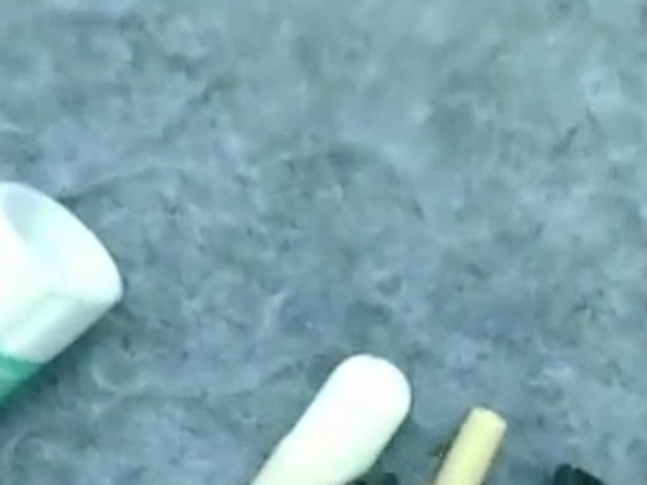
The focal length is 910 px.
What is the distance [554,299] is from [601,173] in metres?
0.017

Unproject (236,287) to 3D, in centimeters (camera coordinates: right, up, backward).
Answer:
(-1.2, -0.6, -12.7)

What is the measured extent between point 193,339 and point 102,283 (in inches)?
0.57

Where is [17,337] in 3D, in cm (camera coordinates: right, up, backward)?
(-3.7, -1.2, -11.8)

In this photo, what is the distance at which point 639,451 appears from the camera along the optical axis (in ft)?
0.380

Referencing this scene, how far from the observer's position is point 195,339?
0.129m

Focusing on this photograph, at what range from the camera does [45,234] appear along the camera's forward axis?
0.121m

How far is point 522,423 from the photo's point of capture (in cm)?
11.9

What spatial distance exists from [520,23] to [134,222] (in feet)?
0.190

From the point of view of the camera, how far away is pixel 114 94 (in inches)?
5.12

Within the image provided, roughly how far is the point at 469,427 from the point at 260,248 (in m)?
0.037

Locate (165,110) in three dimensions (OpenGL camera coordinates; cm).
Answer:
(-2.1, 1.7, -12.9)

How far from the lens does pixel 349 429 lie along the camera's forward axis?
11.7 cm

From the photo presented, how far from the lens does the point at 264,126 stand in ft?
0.412

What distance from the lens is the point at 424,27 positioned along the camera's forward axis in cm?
12.1

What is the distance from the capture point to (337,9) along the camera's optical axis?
12.3 cm
